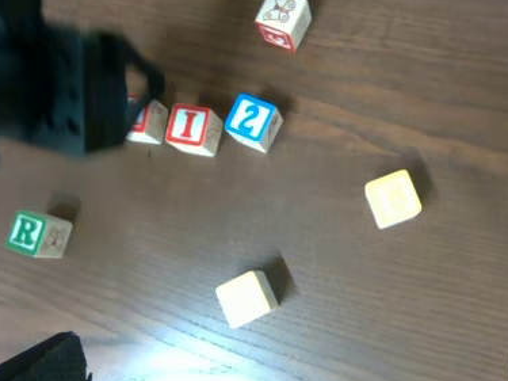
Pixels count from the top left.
To drag the red-and-white block at 195,126 away from the cube at 392,194, should I pull it leftward in the picture? yes
Relative to the cube at 392,194, is steering to the right a move toward or away from it? toward
